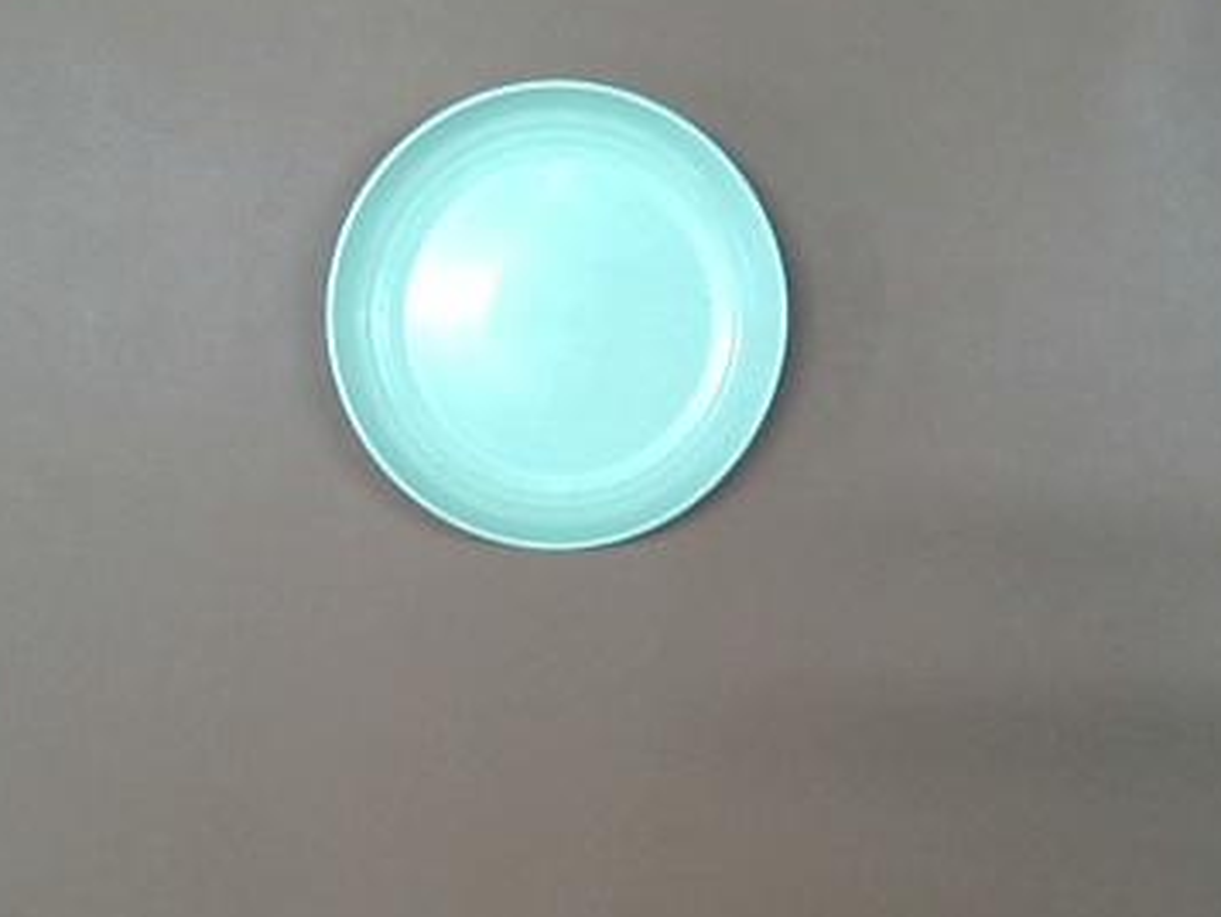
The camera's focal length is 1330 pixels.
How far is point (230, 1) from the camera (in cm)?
58.0
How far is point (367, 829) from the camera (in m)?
0.638
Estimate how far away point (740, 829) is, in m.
0.633
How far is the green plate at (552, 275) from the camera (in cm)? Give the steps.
True size ≈ 19.9 cm
Edges: (557, 83), (557, 549)
Size in the image = 549 - 83 = 466 px
Depth = focal length · true size / size in the image = 1330 · 19.9 / 466 = 56.8 cm
